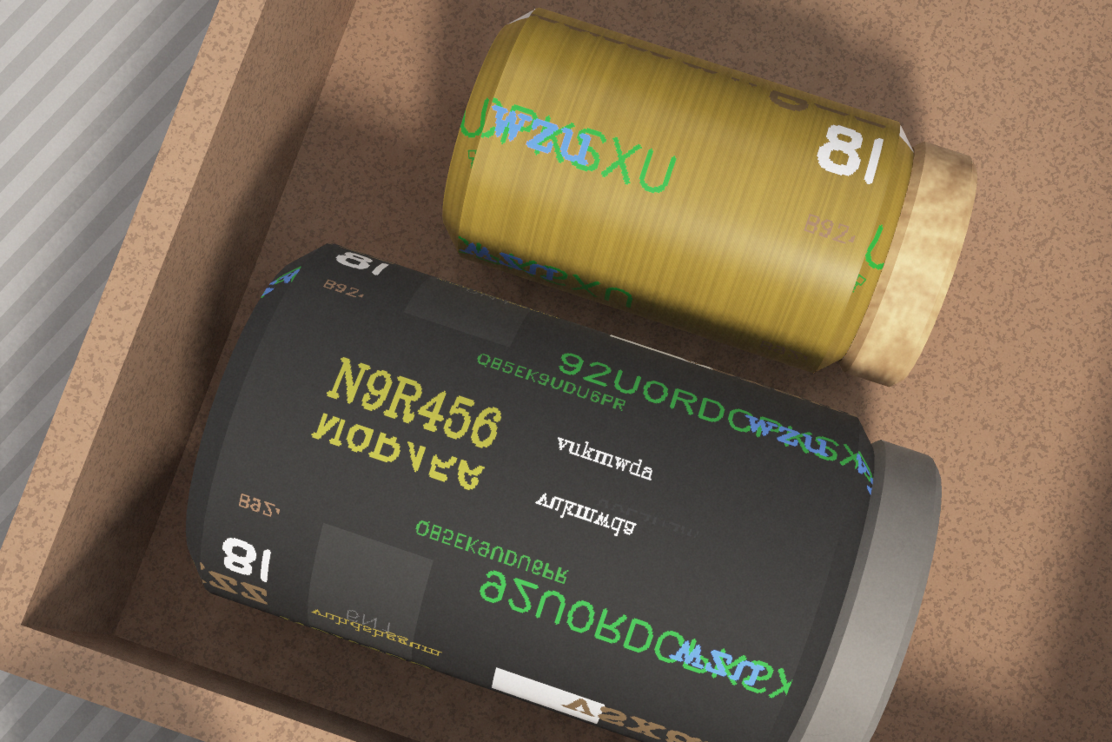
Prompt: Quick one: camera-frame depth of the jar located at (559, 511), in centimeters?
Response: 33.0

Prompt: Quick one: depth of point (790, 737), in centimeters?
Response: 34.3

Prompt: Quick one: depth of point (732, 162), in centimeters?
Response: 36.5

